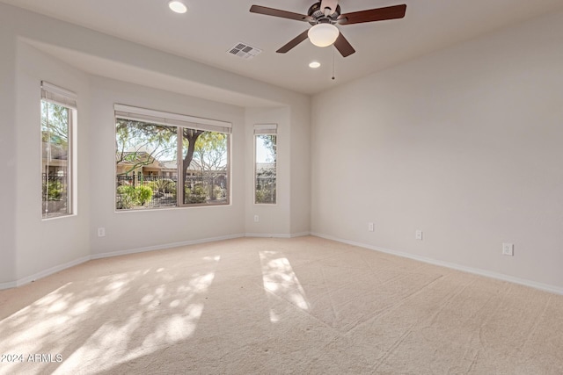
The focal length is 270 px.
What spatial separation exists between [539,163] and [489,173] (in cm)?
43

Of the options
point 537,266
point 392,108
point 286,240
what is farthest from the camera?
point 286,240

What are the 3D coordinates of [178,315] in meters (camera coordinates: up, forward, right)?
(-1.03, 2.14, -0.83)

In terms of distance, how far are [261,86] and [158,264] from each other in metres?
3.19

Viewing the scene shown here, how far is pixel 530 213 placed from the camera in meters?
2.81

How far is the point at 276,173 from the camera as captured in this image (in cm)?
516

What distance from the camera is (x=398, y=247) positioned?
13.0 ft

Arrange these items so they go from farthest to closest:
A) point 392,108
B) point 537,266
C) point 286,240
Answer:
point 286,240 > point 392,108 > point 537,266

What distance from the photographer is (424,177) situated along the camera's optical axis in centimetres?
367

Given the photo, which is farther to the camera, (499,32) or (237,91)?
(237,91)

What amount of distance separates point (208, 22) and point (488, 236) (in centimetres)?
397

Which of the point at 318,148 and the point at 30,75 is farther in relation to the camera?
the point at 318,148

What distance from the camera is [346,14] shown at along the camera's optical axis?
2.28 meters

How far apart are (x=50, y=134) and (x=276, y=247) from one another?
3.33m

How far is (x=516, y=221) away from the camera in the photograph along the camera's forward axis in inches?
114

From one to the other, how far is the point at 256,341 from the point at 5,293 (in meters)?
2.55

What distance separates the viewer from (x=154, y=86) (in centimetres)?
405

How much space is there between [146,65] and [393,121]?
351 centimetres

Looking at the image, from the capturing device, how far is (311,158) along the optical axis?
5.35 metres

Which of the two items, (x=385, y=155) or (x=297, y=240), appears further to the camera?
(x=297, y=240)

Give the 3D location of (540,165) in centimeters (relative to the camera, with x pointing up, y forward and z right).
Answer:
(23, 275, 266)

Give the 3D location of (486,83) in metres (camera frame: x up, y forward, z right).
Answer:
(1.20, 3.09, 2.38)

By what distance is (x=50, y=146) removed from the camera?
3.18m
